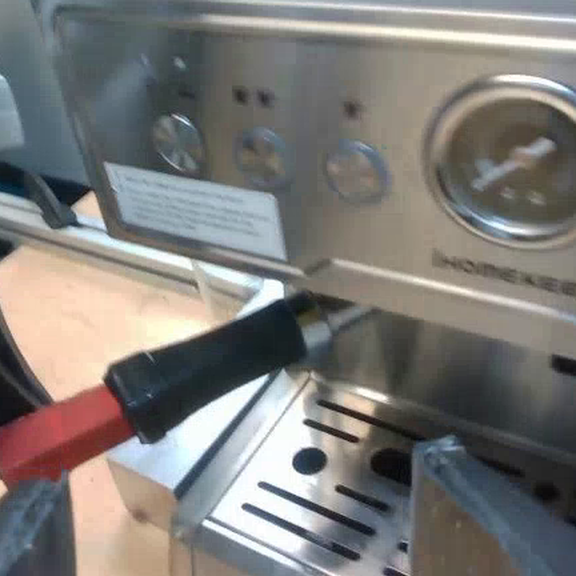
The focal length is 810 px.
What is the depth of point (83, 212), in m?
0.760
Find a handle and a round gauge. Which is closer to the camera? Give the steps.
Handle: pixel (211, 354), depth ≈ 36.1 cm
Round gauge: pixel (518, 160), depth ≈ 19.3 cm
Compare the depths: 19.3 < 36.1
Closer: round gauge
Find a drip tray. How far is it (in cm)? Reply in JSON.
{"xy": [344, 460], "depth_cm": 42.5}
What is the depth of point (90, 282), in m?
0.687
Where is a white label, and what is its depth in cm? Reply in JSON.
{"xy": [198, 207], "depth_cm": 26.8}
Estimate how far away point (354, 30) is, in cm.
19.8
